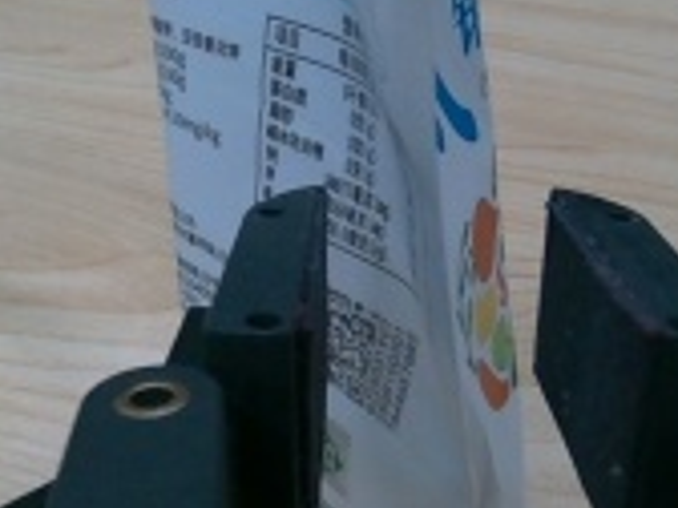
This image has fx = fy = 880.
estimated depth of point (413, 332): 10.1 cm.
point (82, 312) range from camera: 23.7 cm.
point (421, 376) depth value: 10.0 cm.
